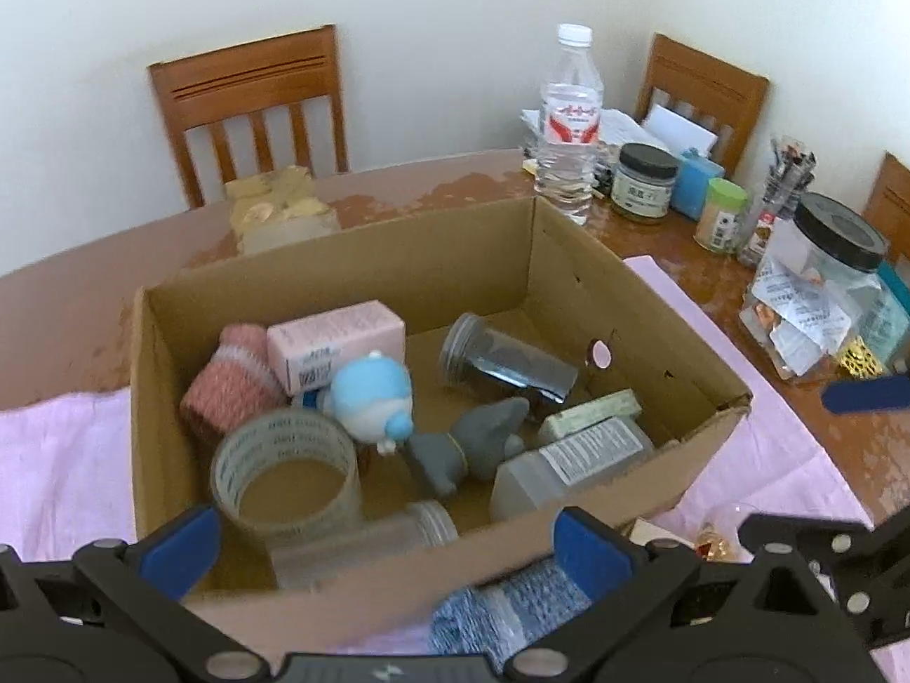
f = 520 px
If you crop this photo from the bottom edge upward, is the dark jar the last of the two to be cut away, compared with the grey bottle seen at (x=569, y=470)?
Yes

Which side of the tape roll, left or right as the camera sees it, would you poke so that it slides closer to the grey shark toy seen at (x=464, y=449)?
Left

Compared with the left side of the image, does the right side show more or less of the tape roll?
Less

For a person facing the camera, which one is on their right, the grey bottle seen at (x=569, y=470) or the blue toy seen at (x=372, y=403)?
The blue toy

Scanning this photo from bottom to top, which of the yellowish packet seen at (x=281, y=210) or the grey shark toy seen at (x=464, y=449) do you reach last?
The yellowish packet

